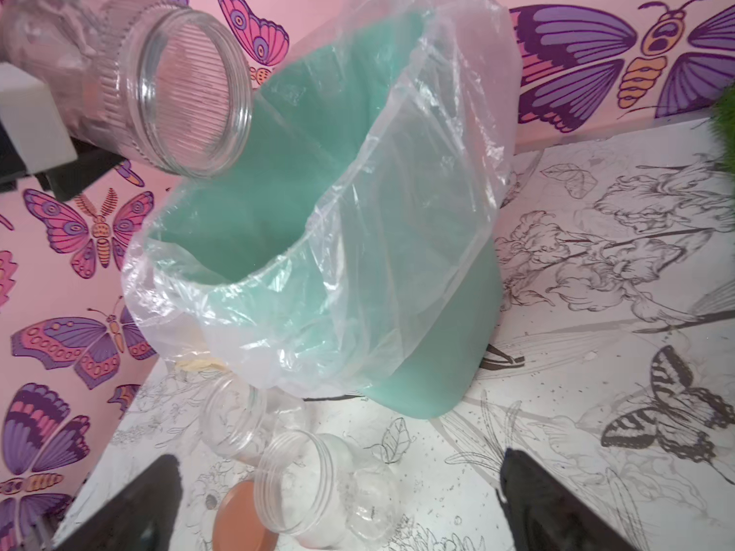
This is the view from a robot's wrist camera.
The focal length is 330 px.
> In a NumPy image array indexed as img[row, col] with row 0 at the top, is the row index of the emptied jar @ (144, 69) larger than that of the brown lid @ (245, 542)?
no
> To measure how far the emptied jar @ (144, 69) is from the gripper, holding the tape's zero end at the gripper, which way would the tape run as seen from the camera, right or left?
left
> If this photo were printed on thin paper and viewed from the front, which side would the brown lid @ (245, 542) be on, left or right?
left
> If the image were rotated by two quarter turns, would the emptied jar @ (144, 69) sit on the left or right?
right
> Is a leftward sweep from the image centre the one that risks meeting the brown lid @ (245, 542)?
yes
